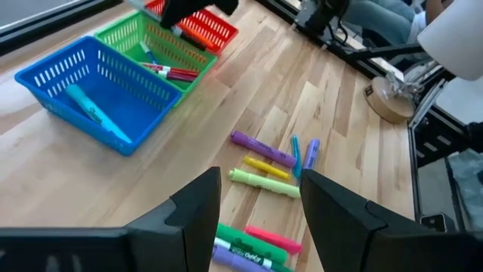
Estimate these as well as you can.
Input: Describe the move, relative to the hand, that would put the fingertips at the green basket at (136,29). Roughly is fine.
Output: 19 cm to the left, 9 cm up, 36 cm forward.
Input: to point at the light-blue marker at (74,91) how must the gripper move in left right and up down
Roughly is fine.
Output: 24 cm to the left, 0 cm up.
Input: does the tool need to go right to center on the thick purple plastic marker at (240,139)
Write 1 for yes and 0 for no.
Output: 0
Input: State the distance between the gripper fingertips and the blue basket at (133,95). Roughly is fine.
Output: 33 cm.
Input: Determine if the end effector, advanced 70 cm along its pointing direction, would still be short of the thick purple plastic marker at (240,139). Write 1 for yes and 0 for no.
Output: 0
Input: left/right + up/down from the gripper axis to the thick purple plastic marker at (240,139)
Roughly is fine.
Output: 2 cm to the left, 8 cm down.
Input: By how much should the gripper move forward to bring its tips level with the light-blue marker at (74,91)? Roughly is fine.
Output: 23 cm.
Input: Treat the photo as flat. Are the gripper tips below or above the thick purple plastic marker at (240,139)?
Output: Below.
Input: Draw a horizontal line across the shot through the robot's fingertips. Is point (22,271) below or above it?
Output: Below.
